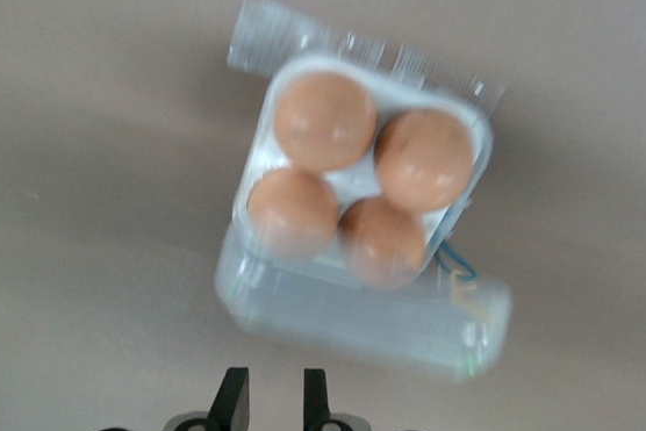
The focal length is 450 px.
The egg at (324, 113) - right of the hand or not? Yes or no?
yes
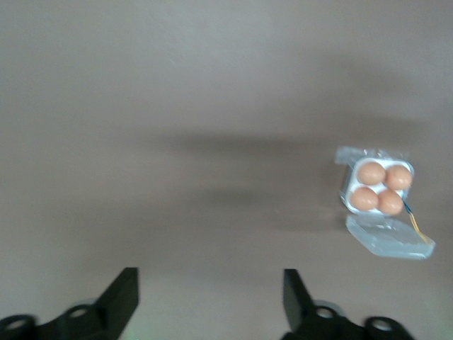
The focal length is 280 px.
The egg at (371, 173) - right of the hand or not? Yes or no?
yes
